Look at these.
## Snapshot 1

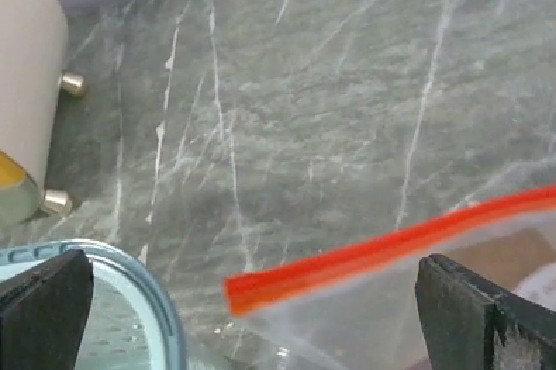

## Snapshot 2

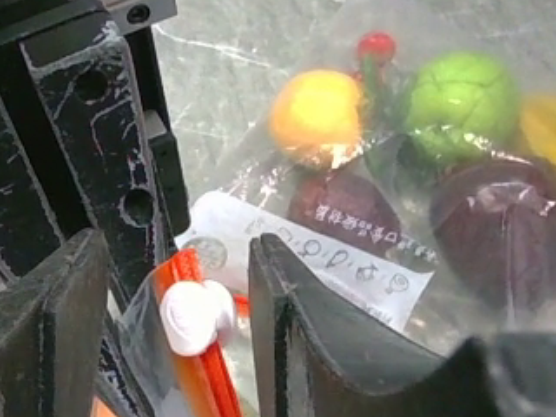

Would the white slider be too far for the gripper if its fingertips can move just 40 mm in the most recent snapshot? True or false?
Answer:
false
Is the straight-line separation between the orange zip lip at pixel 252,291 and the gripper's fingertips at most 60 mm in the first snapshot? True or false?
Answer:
true
